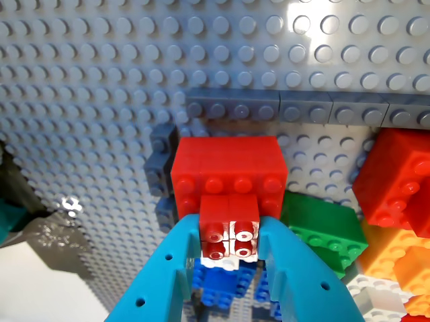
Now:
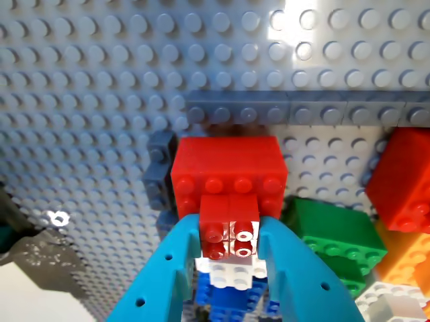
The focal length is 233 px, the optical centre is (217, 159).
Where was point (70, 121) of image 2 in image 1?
[82, 111]
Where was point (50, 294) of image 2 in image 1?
[59, 274]
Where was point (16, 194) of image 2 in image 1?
[32, 177]
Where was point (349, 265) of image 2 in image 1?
[331, 257]
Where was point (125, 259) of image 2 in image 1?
[128, 243]
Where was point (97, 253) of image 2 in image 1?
[102, 237]
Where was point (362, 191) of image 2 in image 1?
[350, 188]
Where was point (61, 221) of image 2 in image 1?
[71, 204]
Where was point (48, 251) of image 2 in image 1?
[58, 232]
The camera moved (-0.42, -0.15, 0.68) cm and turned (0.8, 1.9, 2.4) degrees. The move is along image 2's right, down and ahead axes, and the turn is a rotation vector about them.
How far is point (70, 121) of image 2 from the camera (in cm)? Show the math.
Same point in image 1: (82, 111)
Lens distortion: small
Corrected for the turn = (82, 111) rotated by (-0.8, -1.9, -2.4) degrees = (70, 119)
Disparity in y = 119 - 121 = -2 px, too small to triangulate
Estimated depth ~ 8.8 cm
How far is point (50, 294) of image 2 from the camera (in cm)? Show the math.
Same point in image 1: (59, 274)
Lens distortion: small
Corrected for the turn = (59, 274) rotated by (-0.8, -1.9, -2.4) degrees = (51, 288)
Disparity in y = 288 - 294 = -6 px, too small to triangulate
Estimated depth ~ 19.2 cm
